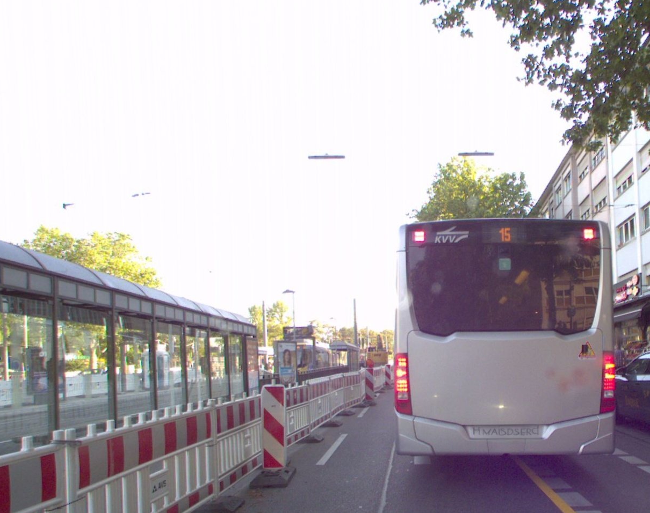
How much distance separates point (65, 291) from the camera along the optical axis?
26.3 ft

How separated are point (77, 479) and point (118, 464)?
19.1 inches

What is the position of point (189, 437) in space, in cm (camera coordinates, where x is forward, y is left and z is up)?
(494, 119, -163)

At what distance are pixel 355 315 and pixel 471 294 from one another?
54136 millimetres

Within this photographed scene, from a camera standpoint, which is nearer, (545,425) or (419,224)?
(545,425)

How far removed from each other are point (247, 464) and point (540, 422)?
138 inches

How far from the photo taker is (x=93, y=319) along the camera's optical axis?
10761 millimetres

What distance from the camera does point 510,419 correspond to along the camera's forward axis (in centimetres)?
529

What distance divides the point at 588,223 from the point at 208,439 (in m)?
4.60

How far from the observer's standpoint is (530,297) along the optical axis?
5454mm

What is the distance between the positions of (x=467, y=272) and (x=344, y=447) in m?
4.23

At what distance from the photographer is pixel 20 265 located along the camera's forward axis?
23.7 ft

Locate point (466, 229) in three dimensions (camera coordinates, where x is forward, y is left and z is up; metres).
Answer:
(5.82, -1.61, 0.32)

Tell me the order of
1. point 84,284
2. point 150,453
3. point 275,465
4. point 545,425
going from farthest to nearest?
point 84,284 → point 275,465 → point 545,425 → point 150,453

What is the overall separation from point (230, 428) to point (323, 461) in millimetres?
1843

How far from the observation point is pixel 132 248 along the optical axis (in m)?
71.3

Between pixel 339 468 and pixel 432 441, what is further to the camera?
pixel 339 468

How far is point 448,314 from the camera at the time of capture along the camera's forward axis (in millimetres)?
5654

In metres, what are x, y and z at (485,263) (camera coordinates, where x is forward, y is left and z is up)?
(5.57, -1.77, -0.05)

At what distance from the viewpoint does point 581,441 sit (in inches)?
200

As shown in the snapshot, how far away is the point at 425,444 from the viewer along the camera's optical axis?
5.45 metres

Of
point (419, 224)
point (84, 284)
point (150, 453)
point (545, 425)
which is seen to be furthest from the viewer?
point (84, 284)

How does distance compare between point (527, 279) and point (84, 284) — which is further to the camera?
point (84, 284)
